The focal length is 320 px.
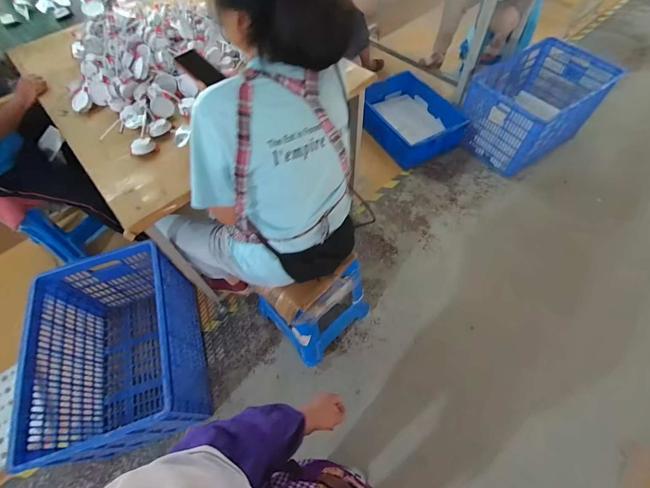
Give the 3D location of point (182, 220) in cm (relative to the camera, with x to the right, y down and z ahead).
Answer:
(-45.6, -7.5, 100.6)

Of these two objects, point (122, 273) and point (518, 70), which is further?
point (518, 70)

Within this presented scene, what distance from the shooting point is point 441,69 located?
7.523ft

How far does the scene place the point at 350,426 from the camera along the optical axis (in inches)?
47.75

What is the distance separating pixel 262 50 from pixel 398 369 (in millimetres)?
1245

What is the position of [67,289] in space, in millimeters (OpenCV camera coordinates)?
(-1013, 177, 1237)

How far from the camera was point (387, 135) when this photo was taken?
6.278 ft

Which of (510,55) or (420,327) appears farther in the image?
(510,55)

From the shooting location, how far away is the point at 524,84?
6.951 ft

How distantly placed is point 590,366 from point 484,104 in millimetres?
1414

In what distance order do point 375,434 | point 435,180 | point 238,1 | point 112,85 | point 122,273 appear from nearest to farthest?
point 238,1 → point 112,85 → point 375,434 → point 122,273 → point 435,180

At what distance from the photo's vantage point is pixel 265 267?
0.856 metres

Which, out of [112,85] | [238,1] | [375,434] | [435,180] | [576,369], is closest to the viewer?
[238,1]

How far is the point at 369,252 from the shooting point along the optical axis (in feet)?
5.498

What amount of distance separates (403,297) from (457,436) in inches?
23.24

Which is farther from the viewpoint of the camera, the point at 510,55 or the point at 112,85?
the point at 510,55

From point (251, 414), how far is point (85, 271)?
1.129m

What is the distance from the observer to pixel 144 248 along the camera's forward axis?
1.253 metres

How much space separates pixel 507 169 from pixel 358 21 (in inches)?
52.38

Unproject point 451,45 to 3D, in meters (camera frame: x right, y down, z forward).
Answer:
(0.857, -1.346, 2.152)

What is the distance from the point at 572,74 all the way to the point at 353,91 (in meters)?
1.689

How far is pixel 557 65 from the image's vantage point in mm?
1978

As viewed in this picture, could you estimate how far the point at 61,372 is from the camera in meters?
1.136
